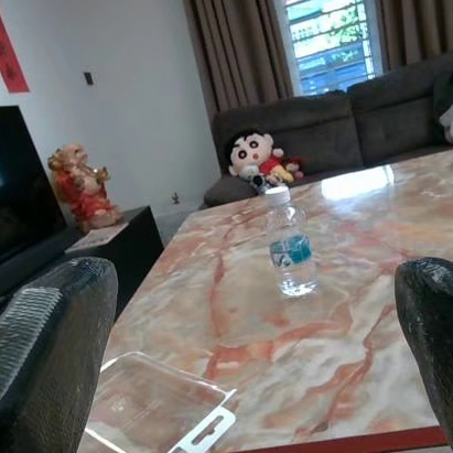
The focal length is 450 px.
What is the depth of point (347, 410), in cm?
36.6
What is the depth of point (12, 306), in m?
0.071
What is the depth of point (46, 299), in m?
0.072
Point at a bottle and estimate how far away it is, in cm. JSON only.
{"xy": [291, 251], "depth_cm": 55.8}
